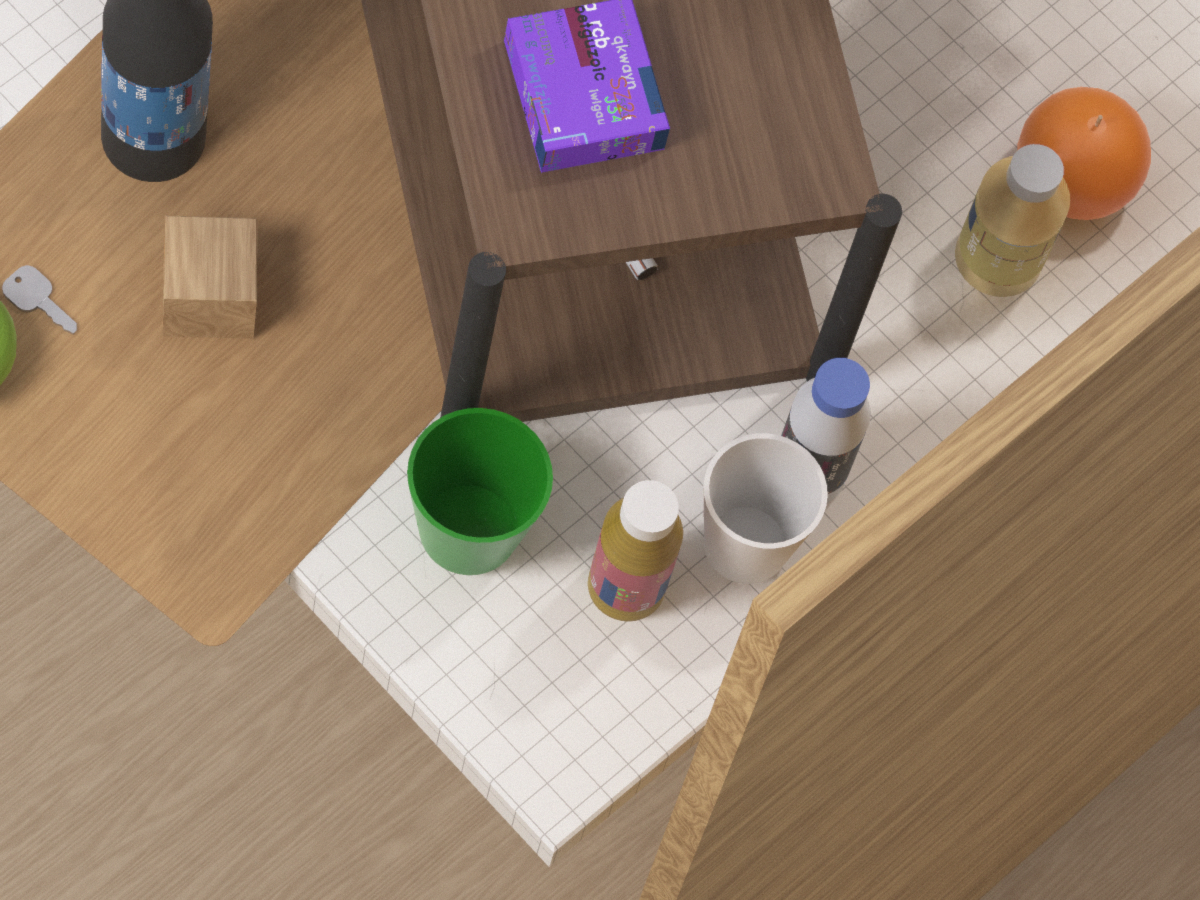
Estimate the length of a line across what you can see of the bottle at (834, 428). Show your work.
True size ≈ 4.3 cm
Edges: (790, 411), (862, 440)
Apparent size = sqrt((862 - 790)^2 + (440 - 411)^2) = 78 px
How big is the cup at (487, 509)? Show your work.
True size ≈ 8.8 cm
Edges: (465, 409), (500, 565)
Apparent size = sqrt((500 - 465)^2 + (565 - 409)^2) = 160 px
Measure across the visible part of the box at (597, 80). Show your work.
True size ≈ 7.1 cm
Edges: (522, 102), (651, 65)
Apparent size = sqrt((651 - 522)^2 + (102 - 65)^2) = 134 px
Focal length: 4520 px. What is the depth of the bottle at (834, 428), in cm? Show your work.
Distance from the camera = focal length * true size / apparent size = 4520 * 4.3 / 78 = 249.2 cm
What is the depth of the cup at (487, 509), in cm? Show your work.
Distance from the camera = focal length * true size / apparent size = 4520 * 8.8 / 160 = 248.6 cm
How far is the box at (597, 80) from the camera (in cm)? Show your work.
Distance from the camera = focal length * true size / apparent size = 4520 * 7.1 / 134 = 239.5 cm
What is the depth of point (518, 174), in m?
2.366
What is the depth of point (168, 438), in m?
2.518
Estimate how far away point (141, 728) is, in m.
3.335
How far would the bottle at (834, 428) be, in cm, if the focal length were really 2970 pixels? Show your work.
Distance from the camera = focal length * true size / apparent size = 2970 * 4.3 / 78 = 163.7 cm
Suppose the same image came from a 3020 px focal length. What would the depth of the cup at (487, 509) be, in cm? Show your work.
Distance from the camera = focal length * true size / apparent size = 3020 * 8.8 / 160 = 166.1 cm
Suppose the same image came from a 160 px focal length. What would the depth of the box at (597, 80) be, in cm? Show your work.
Distance from the camera = focal length * true size / apparent size = 160 * 7.1 / 134 = 8.5 cm
